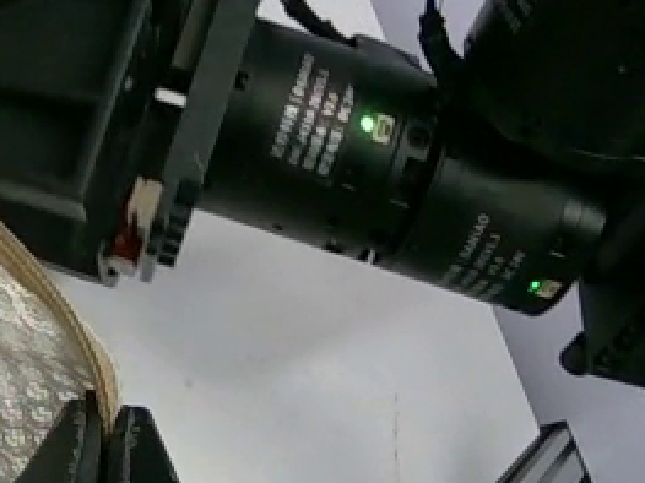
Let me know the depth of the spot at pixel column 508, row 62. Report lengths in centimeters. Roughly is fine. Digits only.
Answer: 24
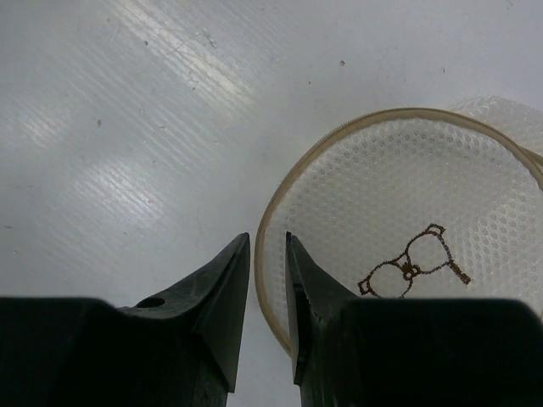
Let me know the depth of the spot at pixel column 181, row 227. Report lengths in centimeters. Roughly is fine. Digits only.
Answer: 20
